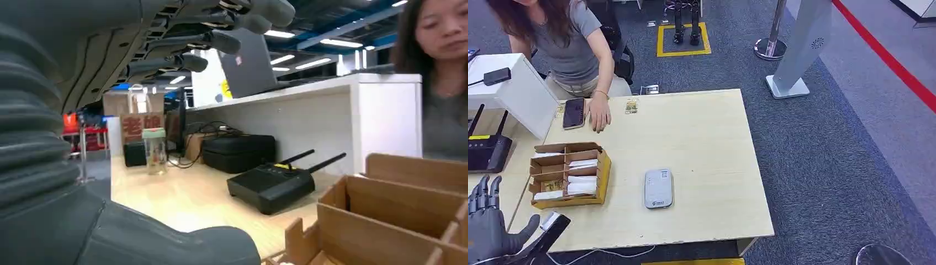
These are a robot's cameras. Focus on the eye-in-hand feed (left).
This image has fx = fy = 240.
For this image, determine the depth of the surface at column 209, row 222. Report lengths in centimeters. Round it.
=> 43 cm
